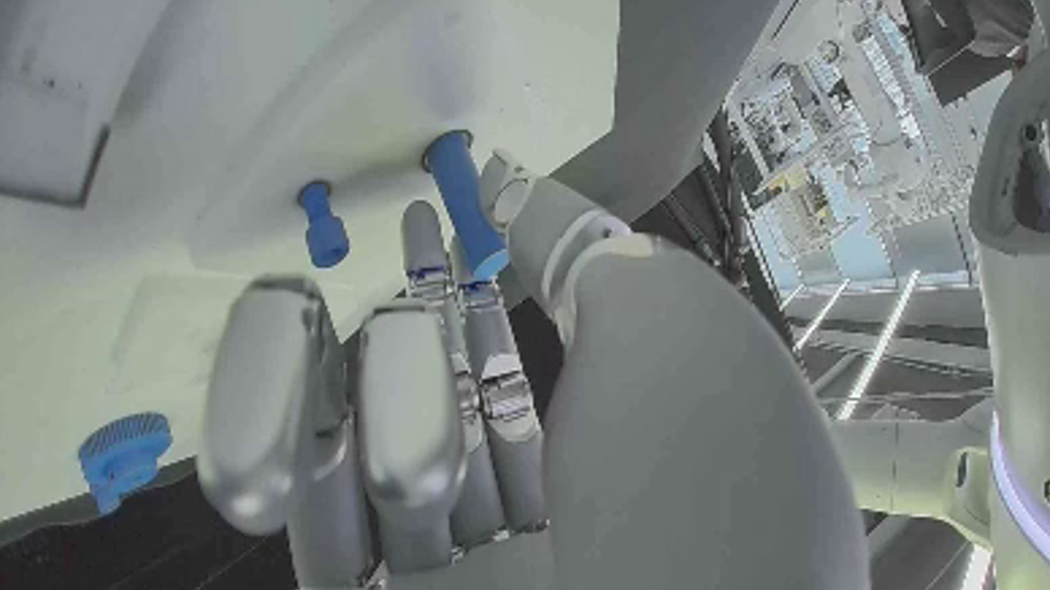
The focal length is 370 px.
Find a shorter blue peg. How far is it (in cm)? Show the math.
Position in the image: (323, 220)
Edges: (316, 181), (332, 266)
Size in the image = √((332 − 316)² + (266 − 181)²) = 86 px
Physical size ≈ 2.4 cm
Depth = focal length × physical size ÷ size in the image = 370 × 2.4 ÷ 86 = 10.3 cm
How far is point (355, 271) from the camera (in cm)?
16.7
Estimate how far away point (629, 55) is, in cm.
16.7
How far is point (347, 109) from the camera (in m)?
0.088
